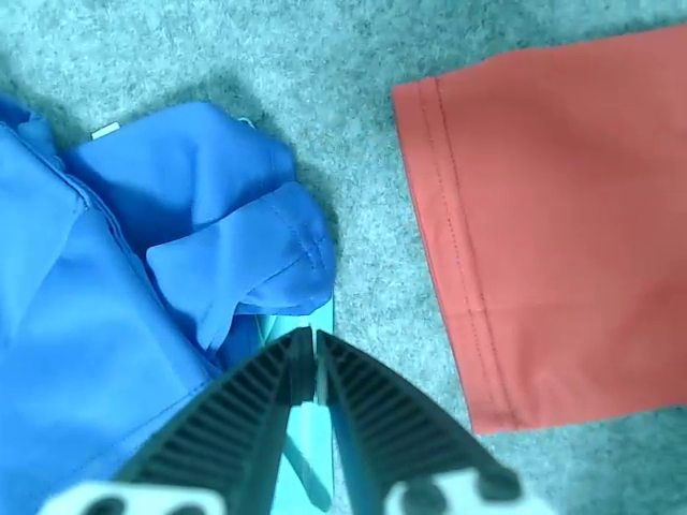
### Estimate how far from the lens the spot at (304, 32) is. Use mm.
187 mm

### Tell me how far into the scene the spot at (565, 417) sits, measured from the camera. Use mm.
207 mm

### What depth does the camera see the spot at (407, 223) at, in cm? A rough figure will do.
21 cm

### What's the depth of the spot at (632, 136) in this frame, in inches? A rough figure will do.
7 in

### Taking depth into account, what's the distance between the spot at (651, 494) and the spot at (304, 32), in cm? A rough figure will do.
25 cm

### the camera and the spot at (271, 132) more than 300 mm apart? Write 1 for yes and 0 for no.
0

